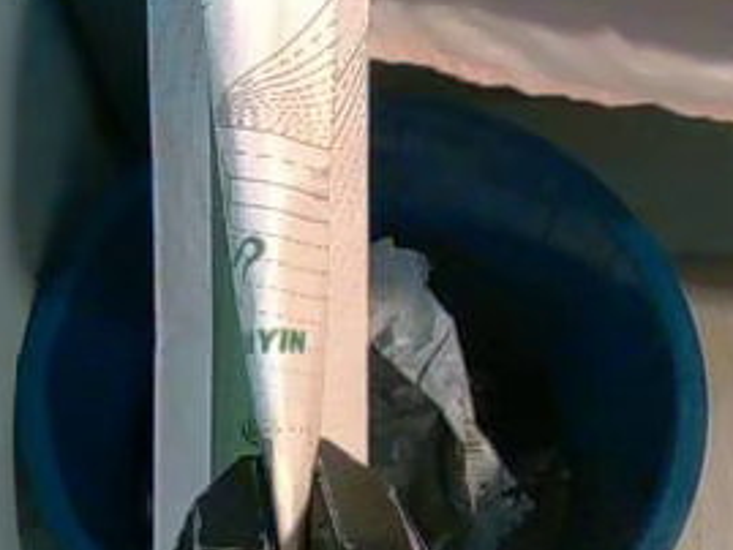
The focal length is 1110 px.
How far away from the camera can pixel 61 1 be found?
524 millimetres

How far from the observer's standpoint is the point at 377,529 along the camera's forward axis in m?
0.091

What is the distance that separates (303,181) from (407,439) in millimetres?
510

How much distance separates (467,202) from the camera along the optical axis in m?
0.612

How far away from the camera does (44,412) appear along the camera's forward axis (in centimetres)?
48.0

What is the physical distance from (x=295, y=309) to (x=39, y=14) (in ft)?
1.435

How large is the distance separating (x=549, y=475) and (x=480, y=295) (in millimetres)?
106

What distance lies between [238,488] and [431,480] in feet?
1.691

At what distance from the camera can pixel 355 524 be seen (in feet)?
0.298

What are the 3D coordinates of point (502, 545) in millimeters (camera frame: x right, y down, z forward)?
(69, 142, 593)

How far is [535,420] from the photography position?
2.014ft

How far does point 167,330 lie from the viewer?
139 millimetres

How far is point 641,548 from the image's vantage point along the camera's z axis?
469mm

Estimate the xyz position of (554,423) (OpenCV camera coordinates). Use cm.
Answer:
(9.7, 7.9, 60.5)

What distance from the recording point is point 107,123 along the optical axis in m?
0.617

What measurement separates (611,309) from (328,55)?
0.461 meters

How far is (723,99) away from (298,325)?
0.341 m

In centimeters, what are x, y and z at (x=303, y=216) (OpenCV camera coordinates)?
(-0.6, -0.5, 10.5)
